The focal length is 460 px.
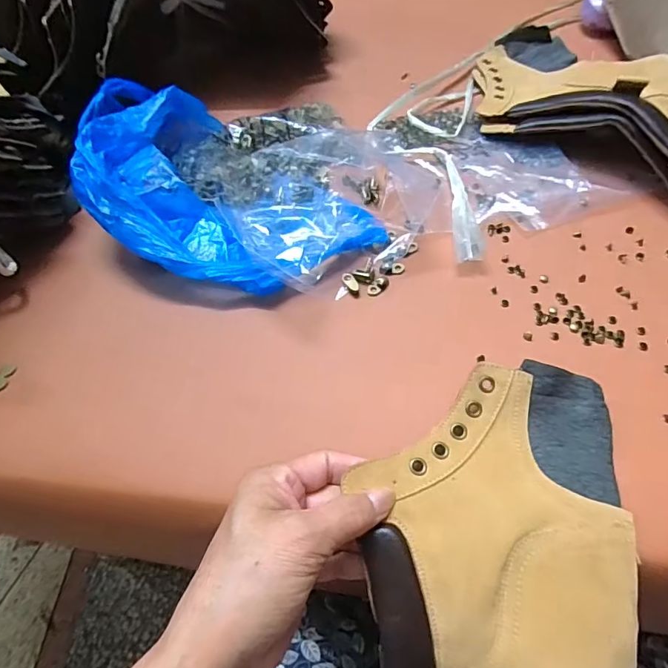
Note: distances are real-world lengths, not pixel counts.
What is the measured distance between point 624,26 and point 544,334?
373 mm

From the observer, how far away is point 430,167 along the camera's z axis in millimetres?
399

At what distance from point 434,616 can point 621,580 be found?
3.80 inches

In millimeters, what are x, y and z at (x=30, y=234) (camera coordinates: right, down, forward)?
(-245, -81, 376)

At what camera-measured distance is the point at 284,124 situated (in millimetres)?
410

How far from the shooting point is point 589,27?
0.489 meters

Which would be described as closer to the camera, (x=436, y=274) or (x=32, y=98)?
(x=436, y=274)

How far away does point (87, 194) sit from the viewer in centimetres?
33.2

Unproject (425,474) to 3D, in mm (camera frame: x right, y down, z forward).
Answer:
(50, 76, 249)

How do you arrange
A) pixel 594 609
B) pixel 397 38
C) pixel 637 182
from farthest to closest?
pixel 397 38
pixel 637 182
pixel 594 609

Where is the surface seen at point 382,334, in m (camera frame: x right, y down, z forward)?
(0.036, 0.000, 0.333)

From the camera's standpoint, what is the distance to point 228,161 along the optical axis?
41.8cm

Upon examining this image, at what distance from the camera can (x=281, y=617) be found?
19.3cm

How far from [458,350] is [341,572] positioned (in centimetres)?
15.9

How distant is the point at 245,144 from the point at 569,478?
368 millimetres

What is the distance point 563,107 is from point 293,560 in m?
0.388

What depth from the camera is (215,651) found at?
18.4 centimetres

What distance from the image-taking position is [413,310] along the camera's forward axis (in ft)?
1.087

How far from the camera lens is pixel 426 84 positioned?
1.503ft

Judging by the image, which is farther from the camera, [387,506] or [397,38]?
[397,38]

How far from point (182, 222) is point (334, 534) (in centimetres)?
25.7

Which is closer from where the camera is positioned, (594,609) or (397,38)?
(594,609)

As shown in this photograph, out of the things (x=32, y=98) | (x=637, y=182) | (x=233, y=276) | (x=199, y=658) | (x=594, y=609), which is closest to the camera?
(x=199, y=658)
